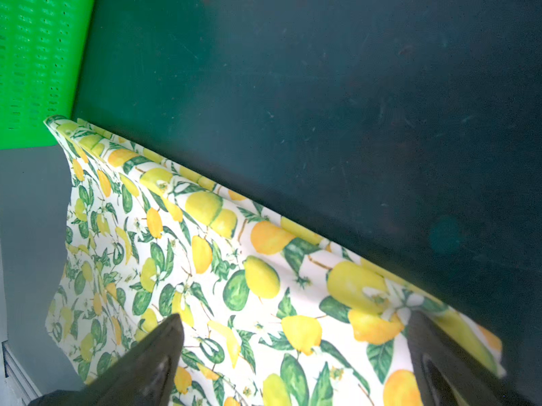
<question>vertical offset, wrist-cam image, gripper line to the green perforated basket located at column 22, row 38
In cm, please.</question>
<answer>11 up</answer>
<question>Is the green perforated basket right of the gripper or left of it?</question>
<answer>left</answer>
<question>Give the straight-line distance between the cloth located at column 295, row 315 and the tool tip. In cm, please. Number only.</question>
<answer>3</answer>
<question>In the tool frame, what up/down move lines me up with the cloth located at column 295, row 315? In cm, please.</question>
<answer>2 down</answer>
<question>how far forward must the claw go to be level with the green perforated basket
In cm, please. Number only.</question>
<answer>16</answer>
